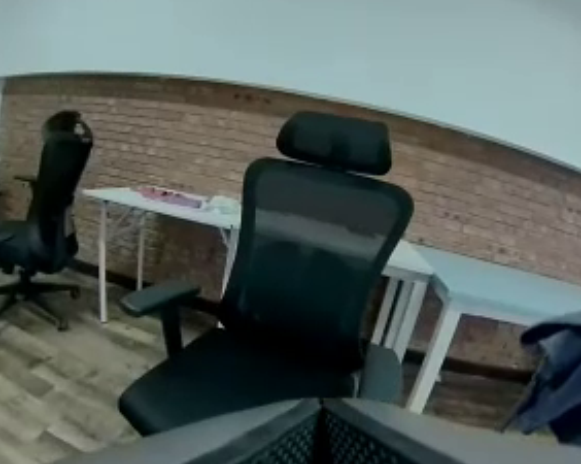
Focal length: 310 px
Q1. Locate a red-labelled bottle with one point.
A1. Not found.

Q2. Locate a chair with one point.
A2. (283, 304)

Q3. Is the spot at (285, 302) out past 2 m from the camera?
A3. No.

